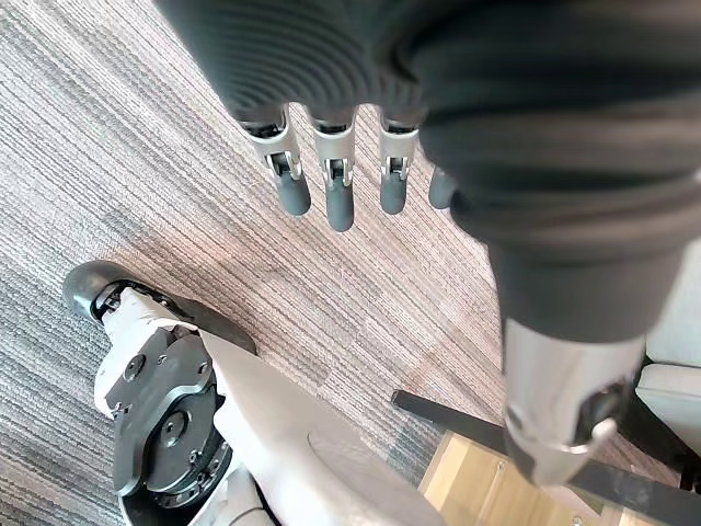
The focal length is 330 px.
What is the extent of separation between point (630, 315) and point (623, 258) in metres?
0.011

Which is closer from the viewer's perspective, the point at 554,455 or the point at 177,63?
the point at 554,455

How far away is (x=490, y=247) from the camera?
0.198 feet

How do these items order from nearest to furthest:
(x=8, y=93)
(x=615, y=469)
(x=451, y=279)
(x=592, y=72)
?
(x=592, y=72), (x=615, y=469), (x=8, y=93), (x=451, y=279)

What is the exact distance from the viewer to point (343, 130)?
119 mm

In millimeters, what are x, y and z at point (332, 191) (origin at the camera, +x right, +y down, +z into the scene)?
(-14, -39, 160)

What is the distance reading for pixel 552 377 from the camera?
0.197 ft

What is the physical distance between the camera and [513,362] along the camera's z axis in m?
0.067

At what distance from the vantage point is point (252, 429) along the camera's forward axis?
0.092 meters

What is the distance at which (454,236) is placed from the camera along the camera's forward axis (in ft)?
1.806

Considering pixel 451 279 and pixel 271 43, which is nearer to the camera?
pixel 271 43

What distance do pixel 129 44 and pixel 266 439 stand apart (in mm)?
486

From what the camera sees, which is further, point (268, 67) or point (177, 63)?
point (177, 63)

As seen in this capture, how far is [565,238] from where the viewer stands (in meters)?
0.049

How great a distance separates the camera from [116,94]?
372mm

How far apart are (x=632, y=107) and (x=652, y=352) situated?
649mm

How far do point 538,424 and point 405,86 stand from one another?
0.072 metres

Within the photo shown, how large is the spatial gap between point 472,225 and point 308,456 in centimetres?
6.9

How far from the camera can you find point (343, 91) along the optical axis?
7.5 centimetres

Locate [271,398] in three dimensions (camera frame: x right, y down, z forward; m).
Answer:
(-0.030, 0.042, 0.110)

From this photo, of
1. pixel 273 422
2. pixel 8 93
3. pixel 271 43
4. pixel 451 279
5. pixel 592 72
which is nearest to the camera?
pixel 592 72

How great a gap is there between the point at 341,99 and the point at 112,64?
17.56 inches

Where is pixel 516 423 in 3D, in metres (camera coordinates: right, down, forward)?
(0.033, 0.033, 0.072)
